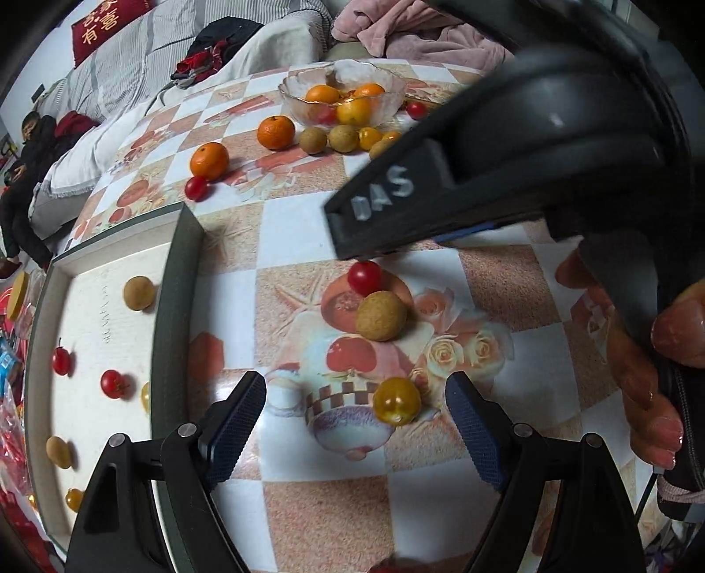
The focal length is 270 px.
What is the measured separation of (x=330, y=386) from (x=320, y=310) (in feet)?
0.142

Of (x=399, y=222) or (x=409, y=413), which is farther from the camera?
(x=409, y=413)

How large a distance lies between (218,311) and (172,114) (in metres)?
0.419

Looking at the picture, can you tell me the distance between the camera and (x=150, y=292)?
0.145 m

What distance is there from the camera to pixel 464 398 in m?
0.093

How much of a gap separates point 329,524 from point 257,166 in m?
0.273

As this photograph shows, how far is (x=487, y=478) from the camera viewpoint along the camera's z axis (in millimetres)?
63

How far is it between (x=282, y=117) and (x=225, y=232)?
126mm

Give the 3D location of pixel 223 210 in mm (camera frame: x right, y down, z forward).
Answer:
(-107, -73, 193)

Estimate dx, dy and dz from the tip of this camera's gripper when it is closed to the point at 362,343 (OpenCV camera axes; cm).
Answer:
(0.4, -1.2, 1.6)

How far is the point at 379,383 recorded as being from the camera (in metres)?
0.137

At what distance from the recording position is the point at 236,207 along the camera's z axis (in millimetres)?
193

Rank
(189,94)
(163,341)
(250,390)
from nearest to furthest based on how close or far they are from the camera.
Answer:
(250,390) < (163,341) < (189,94)

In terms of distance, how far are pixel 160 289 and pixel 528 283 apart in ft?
0.752

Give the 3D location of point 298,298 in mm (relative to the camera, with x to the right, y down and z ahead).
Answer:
(-33, -2, 158)

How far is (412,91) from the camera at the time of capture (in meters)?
0.281

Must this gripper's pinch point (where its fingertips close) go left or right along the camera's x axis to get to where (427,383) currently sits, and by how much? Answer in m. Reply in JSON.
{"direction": "right", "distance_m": 0.038}

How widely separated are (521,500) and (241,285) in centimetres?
17.4

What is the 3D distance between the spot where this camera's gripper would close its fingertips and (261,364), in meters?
0.053

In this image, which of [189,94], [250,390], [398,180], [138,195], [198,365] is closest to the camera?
[398,180]

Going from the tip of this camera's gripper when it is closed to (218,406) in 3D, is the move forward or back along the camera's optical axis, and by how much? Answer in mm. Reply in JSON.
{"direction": "back", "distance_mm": 47}

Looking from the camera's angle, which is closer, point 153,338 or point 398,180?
point 398,180

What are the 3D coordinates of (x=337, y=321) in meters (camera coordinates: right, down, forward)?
(-0.010, 0.011, 0.152)

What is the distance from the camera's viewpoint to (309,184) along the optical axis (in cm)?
20.0

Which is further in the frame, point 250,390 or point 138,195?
point 138,195

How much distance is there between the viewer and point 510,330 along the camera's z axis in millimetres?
146

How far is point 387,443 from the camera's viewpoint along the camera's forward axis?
12.4 cm
